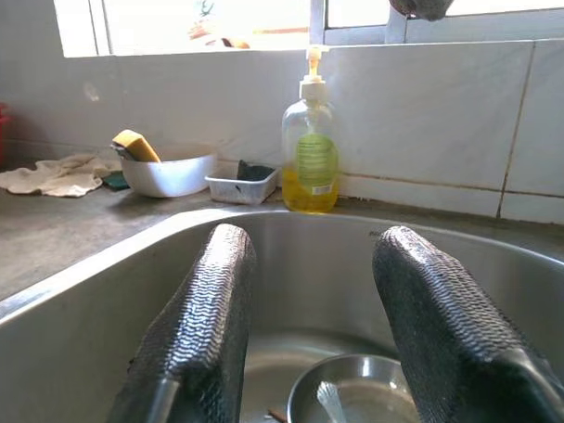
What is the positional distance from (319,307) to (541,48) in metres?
0.37

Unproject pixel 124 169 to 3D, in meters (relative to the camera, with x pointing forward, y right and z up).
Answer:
(0.509, -0.214, 0.058)

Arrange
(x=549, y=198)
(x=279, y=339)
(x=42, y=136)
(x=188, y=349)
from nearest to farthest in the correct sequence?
(x=188, y=349) < (x=549, y=198) < (x=279, y=339) < (x=42, y=136)

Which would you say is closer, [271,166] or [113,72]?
[271,166]

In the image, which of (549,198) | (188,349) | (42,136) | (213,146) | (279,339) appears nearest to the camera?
(188,349)

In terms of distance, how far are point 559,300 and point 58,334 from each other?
427mm

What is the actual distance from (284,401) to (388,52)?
419 millimetres

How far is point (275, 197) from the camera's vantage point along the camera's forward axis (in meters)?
0.50

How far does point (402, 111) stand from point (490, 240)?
0.17m

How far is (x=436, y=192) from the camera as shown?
1.486 ft

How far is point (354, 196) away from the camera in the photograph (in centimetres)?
49.9

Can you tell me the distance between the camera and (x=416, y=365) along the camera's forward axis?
0.08m

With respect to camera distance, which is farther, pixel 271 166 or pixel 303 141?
pixel 271 166

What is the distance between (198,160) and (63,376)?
283mm

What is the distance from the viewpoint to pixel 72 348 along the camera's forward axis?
0.31m

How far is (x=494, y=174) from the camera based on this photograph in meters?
0.42

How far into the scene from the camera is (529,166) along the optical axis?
0.40 meters

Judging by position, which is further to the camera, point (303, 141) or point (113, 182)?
point (113, 182)

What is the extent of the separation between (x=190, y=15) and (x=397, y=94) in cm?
58.8

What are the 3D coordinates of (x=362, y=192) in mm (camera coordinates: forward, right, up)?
(493, 106, 25)

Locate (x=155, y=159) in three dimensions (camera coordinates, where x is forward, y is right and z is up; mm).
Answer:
(490, -166, 69)

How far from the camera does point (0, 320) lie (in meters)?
0.26

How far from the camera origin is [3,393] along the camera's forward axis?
0.858ft
